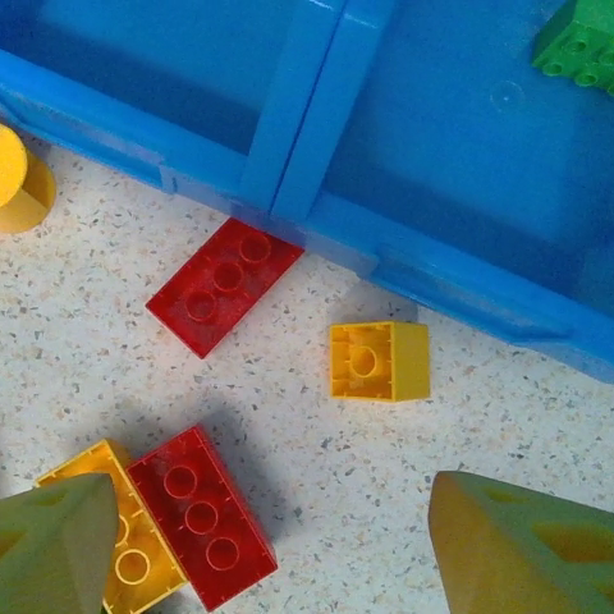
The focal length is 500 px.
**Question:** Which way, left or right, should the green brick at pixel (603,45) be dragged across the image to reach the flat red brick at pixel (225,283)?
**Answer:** Left.

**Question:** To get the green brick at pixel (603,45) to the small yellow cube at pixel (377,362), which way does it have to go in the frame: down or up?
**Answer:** Down.

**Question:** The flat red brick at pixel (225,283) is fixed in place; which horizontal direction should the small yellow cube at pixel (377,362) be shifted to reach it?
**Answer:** Left.

